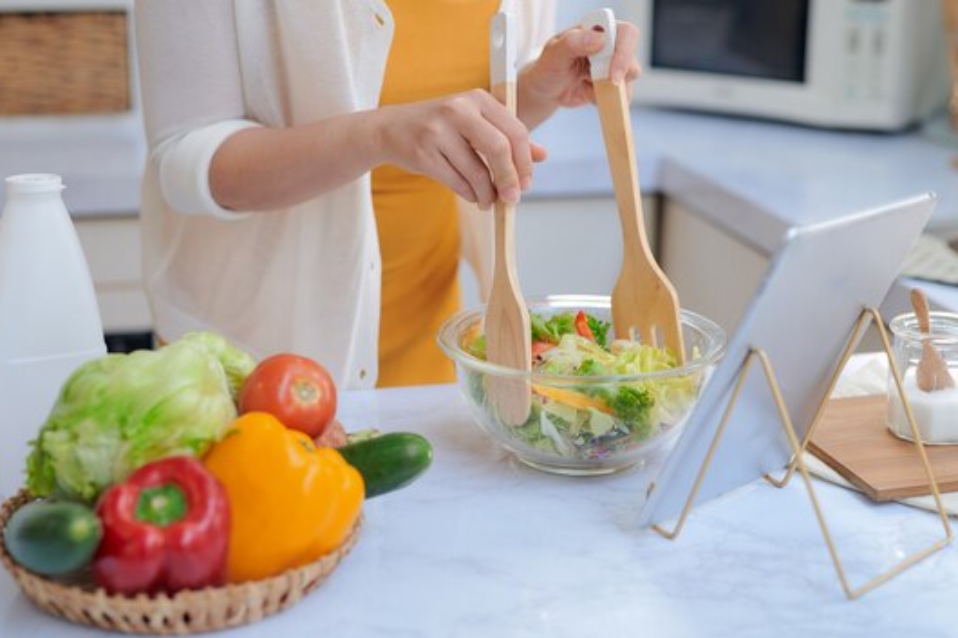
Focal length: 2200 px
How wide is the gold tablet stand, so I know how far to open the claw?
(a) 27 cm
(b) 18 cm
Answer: b
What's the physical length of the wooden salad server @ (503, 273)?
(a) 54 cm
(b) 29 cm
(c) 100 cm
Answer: b
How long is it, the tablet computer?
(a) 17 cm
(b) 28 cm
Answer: b
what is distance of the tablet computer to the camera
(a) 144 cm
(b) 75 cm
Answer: a
